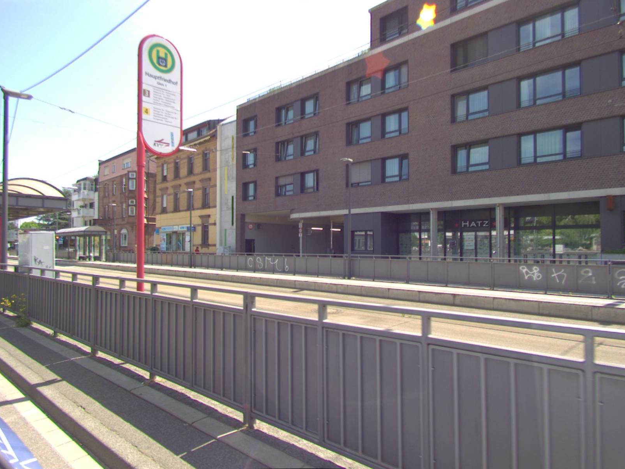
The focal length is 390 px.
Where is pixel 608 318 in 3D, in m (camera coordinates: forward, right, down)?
(8.21, 6.15, 1.69)

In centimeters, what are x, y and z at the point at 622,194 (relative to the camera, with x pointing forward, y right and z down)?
(1752, 1372, -171)

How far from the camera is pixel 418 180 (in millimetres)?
24039

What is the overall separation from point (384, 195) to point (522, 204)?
7.95 metres

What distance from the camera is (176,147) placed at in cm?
466

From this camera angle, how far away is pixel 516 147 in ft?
67.3

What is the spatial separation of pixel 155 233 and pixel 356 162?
3677 centimetres

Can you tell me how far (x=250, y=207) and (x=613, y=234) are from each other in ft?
85.1

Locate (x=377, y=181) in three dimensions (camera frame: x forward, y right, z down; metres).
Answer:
(26.13, 4.35, -3.46)

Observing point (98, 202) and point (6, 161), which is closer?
point (6, 161)

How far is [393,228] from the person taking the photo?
1074 inches

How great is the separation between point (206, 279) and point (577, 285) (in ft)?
47.9

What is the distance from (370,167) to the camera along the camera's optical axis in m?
26.6

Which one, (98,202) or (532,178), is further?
(98,202)

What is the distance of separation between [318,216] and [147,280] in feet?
45.3

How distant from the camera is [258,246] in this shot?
124 ft

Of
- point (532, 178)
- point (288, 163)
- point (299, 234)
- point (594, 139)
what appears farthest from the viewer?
point (299, 234)

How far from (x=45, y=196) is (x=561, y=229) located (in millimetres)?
23000

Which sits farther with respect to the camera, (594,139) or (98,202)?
(98,202)

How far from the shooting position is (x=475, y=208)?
934 inches

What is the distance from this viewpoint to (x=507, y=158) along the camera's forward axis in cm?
2069

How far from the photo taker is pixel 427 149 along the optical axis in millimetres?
23649

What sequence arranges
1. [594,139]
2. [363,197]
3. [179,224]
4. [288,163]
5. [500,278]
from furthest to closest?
[179,224]
[288,163]
[363,197]
[594,139]
[500,278]
